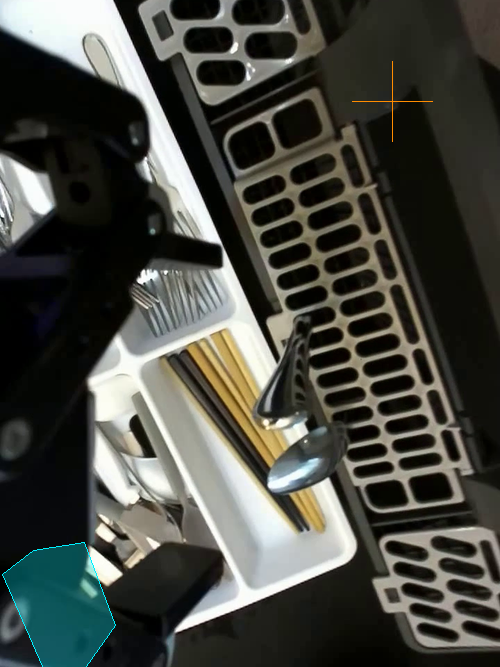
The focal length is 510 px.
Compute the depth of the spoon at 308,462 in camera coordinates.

~25.3 cm

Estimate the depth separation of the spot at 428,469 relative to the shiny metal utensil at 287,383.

~7.5 cm

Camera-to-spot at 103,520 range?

~43.6 cm

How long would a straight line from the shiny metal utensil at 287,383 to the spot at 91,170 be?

~12.6 cm

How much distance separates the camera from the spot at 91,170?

~10.9 cm

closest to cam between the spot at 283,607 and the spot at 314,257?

the spot at 314,257

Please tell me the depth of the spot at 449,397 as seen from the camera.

~27.0 cm

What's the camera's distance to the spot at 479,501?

~27.8 cm

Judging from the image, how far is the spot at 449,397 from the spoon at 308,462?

~8.4 cm

